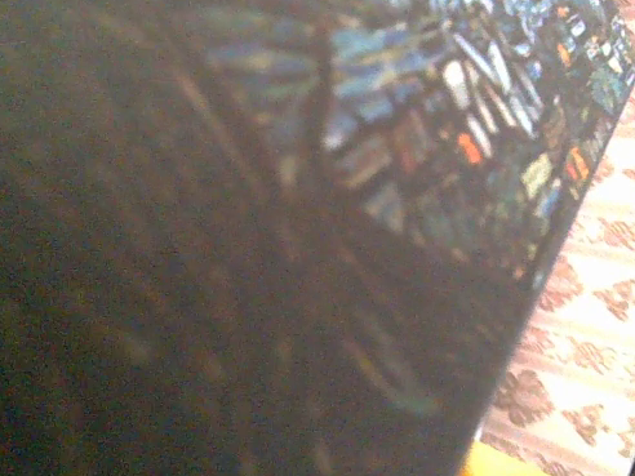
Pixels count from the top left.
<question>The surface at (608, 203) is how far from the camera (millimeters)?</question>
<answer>Approx. 580 mm.</answer>
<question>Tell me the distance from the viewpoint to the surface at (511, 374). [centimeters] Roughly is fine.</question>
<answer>Approx. 61 cm.</answer>
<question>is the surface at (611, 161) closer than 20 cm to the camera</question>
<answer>No.</answer>
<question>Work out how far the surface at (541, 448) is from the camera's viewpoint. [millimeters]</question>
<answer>Approx. 581 mm.</answer>
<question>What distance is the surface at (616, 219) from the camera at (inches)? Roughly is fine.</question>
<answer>Approx. 23 in.</answer>
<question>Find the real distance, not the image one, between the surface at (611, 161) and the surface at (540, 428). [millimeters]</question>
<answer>Approx. 320 mm.</answer>
